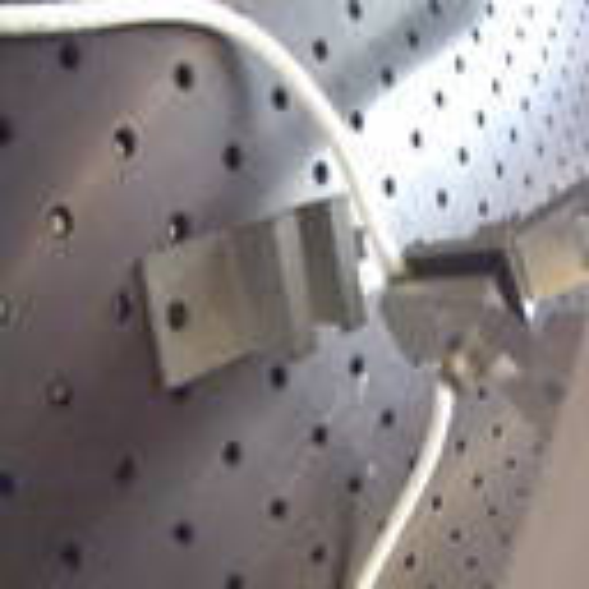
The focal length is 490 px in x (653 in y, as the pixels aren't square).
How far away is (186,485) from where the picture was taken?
14.1 centimetres

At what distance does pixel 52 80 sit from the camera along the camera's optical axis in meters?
0.11

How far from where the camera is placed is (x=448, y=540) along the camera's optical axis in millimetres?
221

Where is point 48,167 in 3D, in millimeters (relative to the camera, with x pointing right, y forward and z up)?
(-66, 115, 26)

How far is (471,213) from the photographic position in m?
0.22

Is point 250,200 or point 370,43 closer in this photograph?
point 250,200

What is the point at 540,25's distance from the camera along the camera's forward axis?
0.887 feet

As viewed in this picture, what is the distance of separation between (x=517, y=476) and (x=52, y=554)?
247mm

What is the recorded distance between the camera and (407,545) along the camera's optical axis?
202 millimetres

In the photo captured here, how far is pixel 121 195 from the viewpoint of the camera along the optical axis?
5.01 inches

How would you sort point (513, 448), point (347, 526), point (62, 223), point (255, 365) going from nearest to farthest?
1. point (62, 223)
2. point (255, 365)
3. point (347, 526)
4. point (513, 448)

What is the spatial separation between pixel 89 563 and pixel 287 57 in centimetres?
13.0

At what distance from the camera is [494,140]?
23.4 cm

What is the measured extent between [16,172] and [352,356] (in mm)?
123

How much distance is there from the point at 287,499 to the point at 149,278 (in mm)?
76

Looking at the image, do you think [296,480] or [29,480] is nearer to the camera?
[29,480]

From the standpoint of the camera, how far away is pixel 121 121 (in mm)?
126

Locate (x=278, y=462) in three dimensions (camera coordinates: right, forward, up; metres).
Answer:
(-0.007, 0.161, -0.042)

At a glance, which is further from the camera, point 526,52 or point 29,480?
point 526,52

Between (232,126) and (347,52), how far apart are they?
0.183ft

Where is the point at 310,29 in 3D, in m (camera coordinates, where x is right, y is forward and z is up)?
(0.004, 0.164, 0.072)

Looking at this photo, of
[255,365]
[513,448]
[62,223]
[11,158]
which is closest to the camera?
[11,158]

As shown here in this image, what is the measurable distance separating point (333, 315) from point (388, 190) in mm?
73
